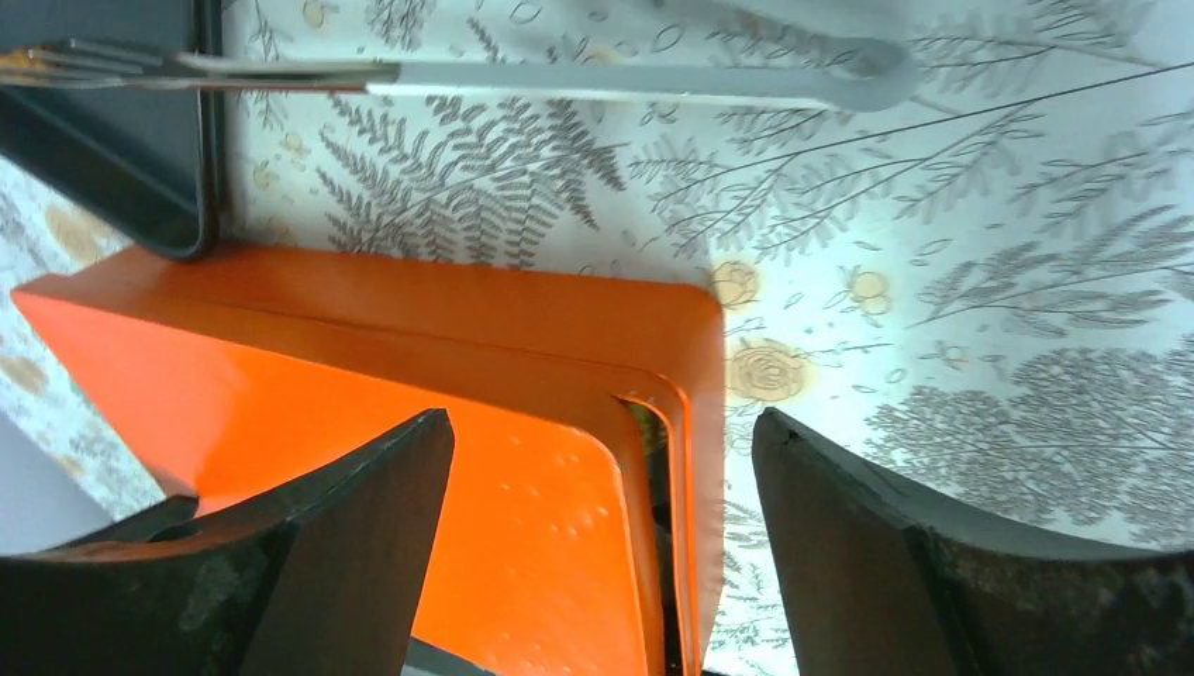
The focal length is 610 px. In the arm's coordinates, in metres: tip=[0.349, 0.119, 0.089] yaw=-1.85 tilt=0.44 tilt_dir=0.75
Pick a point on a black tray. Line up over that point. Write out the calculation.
Black tray: at (121, 147)
Spot straight below the gripper: (693, 256)
Error right in the picture ≈ -0.284 m
Error up in the picture ≈ 0.007 m
Picture right, in the arm's axes = (cos(yaw), sin(yaw)) = (cos(-1.85), sin(-1.85)) = (-0.276, -0.961)
Picture up, in the arm's axes = (-sin(yaw), cos(yaw)) = (0.961, -0.276)
Move = error right * picture right + error up * picture up = -0.284 * (-0.276, -0.961) + 0.007 * (0.961, -0.276) = (0.085, 0.271) m
New position = tip + move = (0.349, 0.119) + (0.085, 0.271) = (0.434, 0.390) m
Length of the move = sqrt(0.085^2 + 0.271^2) = 0.284 m
Already lined up (within 0.02 m)? 0.284 >= 0.02, so no
